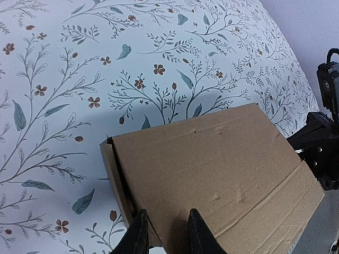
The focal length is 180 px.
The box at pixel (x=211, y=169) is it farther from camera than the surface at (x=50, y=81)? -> no
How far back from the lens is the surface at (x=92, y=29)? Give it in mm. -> about 198 mm
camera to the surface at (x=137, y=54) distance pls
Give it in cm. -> about 21.8 cm
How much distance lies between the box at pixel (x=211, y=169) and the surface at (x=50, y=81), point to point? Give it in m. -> about 0.182 m
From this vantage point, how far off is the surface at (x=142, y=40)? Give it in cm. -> about 22.6 cm
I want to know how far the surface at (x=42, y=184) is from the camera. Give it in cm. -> about 13.9 cm
